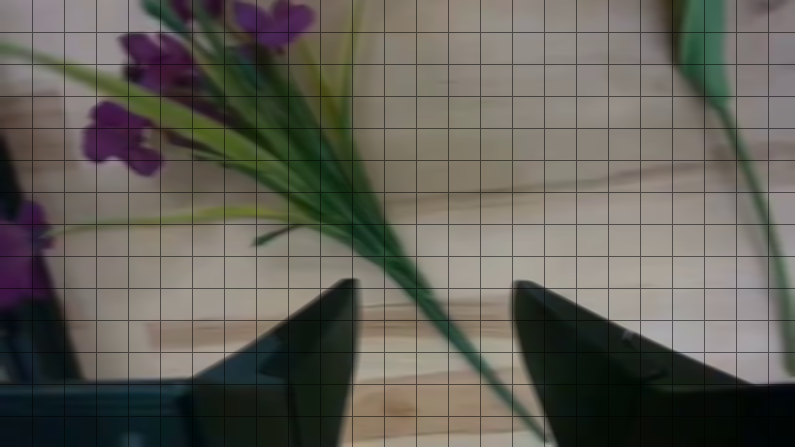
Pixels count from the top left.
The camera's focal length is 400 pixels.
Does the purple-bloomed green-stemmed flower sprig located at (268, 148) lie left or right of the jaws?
left

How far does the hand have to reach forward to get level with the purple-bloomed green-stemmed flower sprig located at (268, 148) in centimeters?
around 10.0 centimetres

